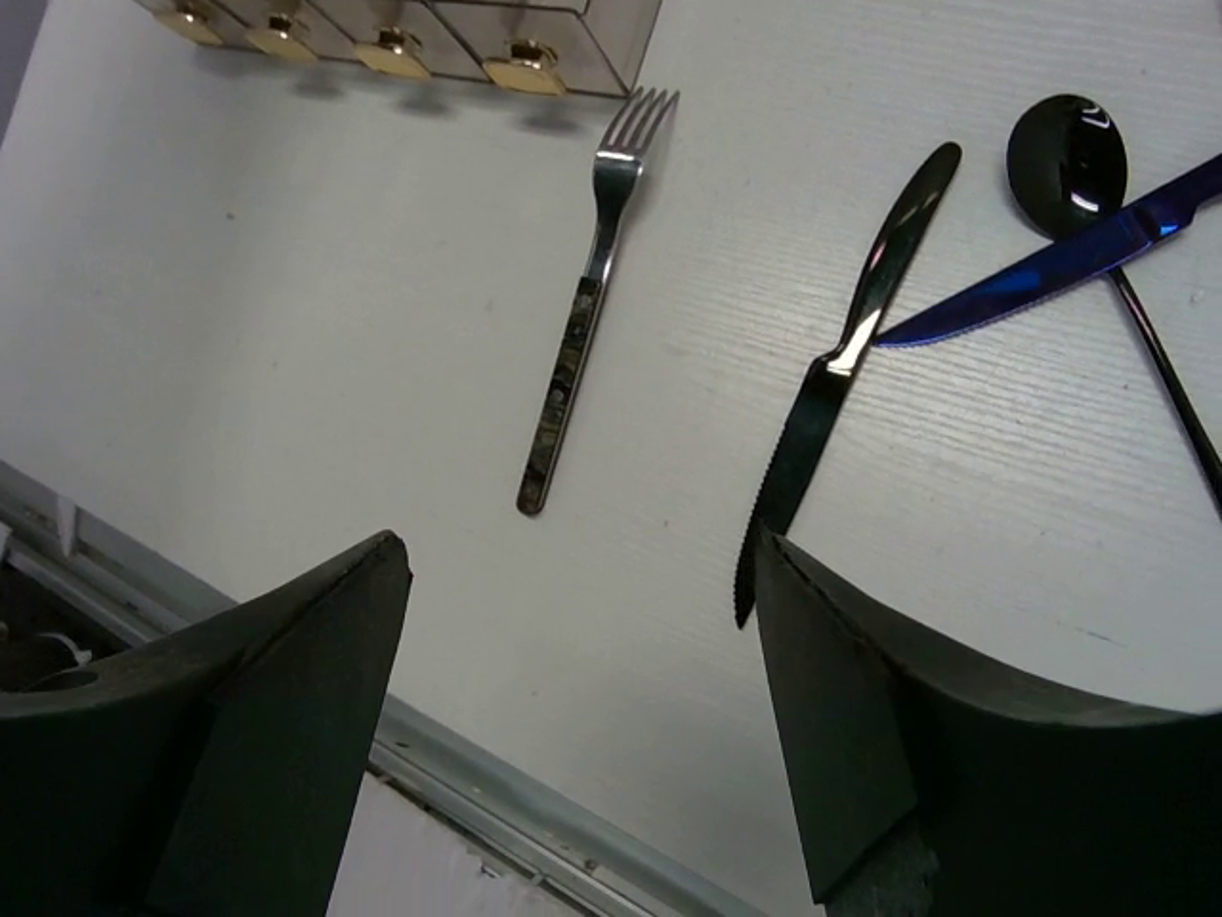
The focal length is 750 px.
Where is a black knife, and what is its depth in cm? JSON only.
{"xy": [829, 377], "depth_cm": 31.4}
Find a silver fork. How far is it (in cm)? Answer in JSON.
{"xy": [631, 134], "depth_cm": 34.7}
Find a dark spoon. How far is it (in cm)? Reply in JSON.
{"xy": [1066, 163], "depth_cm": 27.4}
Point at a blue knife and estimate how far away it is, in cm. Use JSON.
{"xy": [1083, 256], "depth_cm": 28.0}
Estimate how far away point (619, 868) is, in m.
0.334
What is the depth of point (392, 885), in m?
0.363
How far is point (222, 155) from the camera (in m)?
0.462
